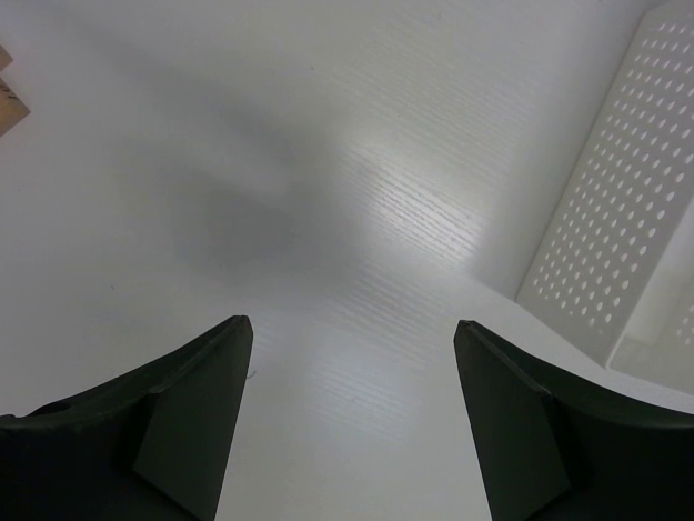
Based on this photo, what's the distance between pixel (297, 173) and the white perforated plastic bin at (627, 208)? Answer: 186 mm
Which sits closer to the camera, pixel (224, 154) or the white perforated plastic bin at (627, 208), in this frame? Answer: the white perforated plastic bin at (627, 208)
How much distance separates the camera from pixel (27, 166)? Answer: 259 mm
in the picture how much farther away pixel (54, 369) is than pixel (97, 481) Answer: 225 mm
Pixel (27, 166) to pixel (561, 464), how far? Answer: 306 mm
